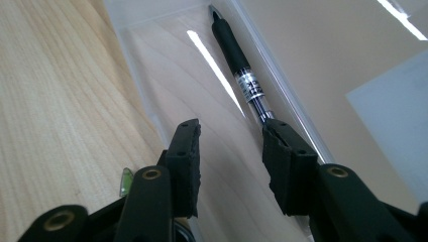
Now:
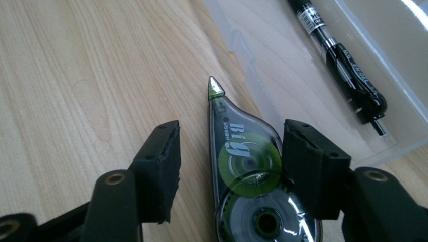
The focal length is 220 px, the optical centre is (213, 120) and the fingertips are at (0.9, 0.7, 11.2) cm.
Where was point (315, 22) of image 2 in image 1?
[251, 91]
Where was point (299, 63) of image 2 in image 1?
[234, 136]
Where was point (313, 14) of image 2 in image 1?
[249, 82]
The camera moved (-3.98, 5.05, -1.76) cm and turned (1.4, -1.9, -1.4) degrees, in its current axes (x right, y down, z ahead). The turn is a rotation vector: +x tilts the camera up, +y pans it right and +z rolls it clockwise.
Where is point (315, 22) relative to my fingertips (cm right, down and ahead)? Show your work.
In image 1: (251, 91)
Lens distortion: small
With the camera's turn undone = (251, 91) rotated by (-1.4, 1.9, 1.4) degrees = (259, 97)
Parallax in y = 97 - 22 = 75 px
Pixels from centre = 97 - 120 = -23 px
Depth = (focal length × move down - pixels from centre × move ahead) / parallax = (220 × 5.05 - (-23) × (-1.76)) / 75 = (1111 - 40.48) / 75 = 1070.52 / 75 = 14.3 cm
Right of the camera = (x - centre x) × depth / focal length = (315 - 213) × 14.3 / 220 = 6.6 cm
Down from the camera = (y - centre y) × depth / focal length = (22 - 120) × 14.3 / 220 = -6.4 cm
From the fingertips = (right, down, depth) - fingertips = (6.6, -6.4, 14.3) - (0.9, 0.7, 11.2) = (5.7, -7.1, 3.1) cm
Between the fingers? no
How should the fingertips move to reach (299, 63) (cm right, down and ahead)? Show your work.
In image 1: (234, 136)
Lens distortion: small
With the camera's turn undone = (234, 136) rotated by (-1.4, 1.9, 1.4) degrees = (241, 142)
Parallax in y = 142 - 63 = 79 px
Pixels from centre = 142 - 120 = 22 px
Depth = (focal length × move down - pixels from centre × move ahead) / parallax = (220 × 5.05 - 22 × (-1.76)) / 79 = (1111 - (-38.72)) / 79 = 1149.72 / 79 = 14.6 cm
Right of the camera = (x - centre x) × depth / focal length = (299 - 213) × 14.6 / 220 = 5.7 cm
Down from the camera = (y - centre y) × depth / focal length = (63 - 120) × 14.6 / 220 = -3.8 cm
From the fingertips = (right, down, depth) - fingertips = (5.7, -3.8, 14.6) - (0.9, 0.7, 11.2) = (4.8, -4.5, 3.4) cm
Between the fingers? no
